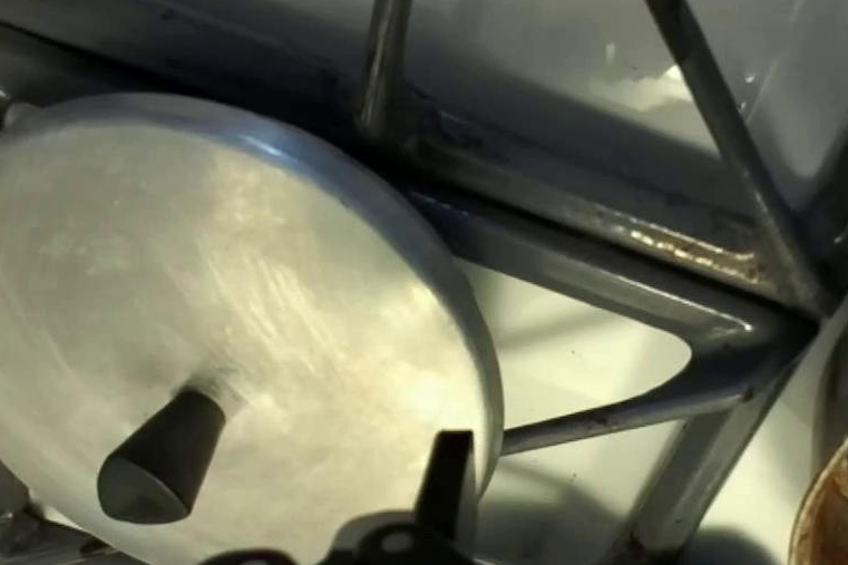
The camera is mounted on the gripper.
Dragging the round silver lid at pixel (x=272, y=285) to the right in the image: away from the centre or toward the centre?
A) away from the centre
B) toward the centre
B
Reading the photo row by row from the bottom, which of the round silver lid at pixel (x=272, y=285) or the black knob at pixel (x=161, y=458) would you reach first?
A) the black knob
B) the round silver lid
A
